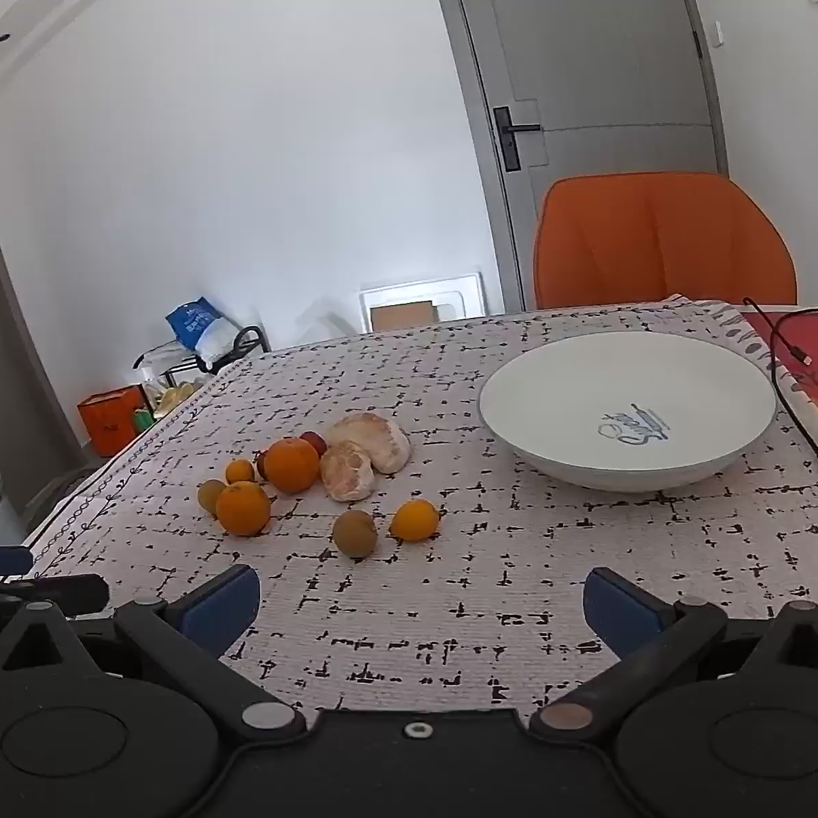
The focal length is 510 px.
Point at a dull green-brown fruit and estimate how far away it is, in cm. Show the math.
Position in the image: (353, 532)
Opposite edges: (347, 512), (362, 558)
Size in the image = √((362 - 347)² + (558 - 512)²) = 48 px
Physical size ≈ 2.8 cm
Distance from the camera = focal length · physical size / size in the image = 510 · 2.8 / 48 = 29.8 cm
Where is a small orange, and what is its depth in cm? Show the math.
Position in the image: (243, 510)
Opposite edges: (243, 481), (243, 536)
Size in the image = 536 - 481 = 55 px
Physical size ≈ 3.7 cm
Distance from the camera = focal length · physical size / size in the image = 510 · 3.7 / 55 = 34.3 cm
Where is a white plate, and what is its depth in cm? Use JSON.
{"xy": [613, 409], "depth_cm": 36.2}
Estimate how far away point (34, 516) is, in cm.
204.1
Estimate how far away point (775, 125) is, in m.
0.900
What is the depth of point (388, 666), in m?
0.218
